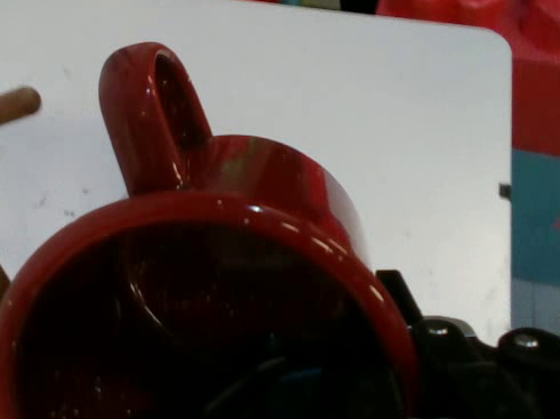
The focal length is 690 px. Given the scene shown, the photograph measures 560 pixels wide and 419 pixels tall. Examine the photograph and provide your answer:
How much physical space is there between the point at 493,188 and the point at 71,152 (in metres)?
0.354

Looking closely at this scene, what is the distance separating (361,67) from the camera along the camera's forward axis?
64.9 cm

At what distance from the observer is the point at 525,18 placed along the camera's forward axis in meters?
0.798

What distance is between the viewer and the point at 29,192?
1.850ft

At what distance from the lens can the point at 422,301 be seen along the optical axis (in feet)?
1.689

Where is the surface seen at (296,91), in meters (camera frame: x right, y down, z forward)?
(0.015, -0.108, 0.632)

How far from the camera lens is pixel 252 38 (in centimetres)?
67.0

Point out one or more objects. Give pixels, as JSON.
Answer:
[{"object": "red mug", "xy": [224, 258]}]

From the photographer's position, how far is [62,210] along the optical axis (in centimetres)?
55.4

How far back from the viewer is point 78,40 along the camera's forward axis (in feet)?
2.184

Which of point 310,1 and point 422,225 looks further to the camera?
point 310,1

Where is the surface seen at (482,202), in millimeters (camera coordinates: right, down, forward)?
(162, -6, 566)

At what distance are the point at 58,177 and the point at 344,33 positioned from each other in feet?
1.001

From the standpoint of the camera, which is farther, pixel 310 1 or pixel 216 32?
pixel 310 1

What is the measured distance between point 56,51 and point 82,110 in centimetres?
8.4

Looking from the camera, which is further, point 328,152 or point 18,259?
point 328,152

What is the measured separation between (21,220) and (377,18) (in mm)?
390

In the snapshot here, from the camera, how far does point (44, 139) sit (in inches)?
23.43
